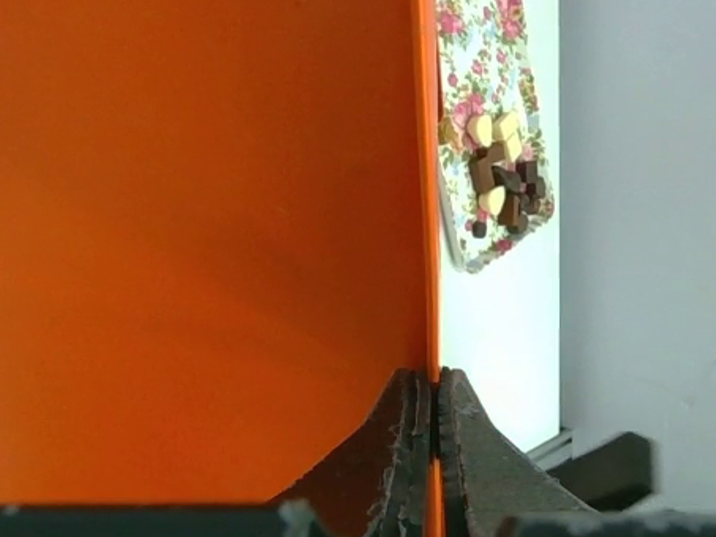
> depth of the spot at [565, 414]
0.971 metres.
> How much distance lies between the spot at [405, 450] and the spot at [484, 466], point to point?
0.012 metres.
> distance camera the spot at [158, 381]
0.204 metres.
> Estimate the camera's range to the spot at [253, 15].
0.154 metres.
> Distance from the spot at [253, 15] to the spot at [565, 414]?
0.921 metres.
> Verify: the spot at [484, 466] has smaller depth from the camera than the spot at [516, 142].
Yes.
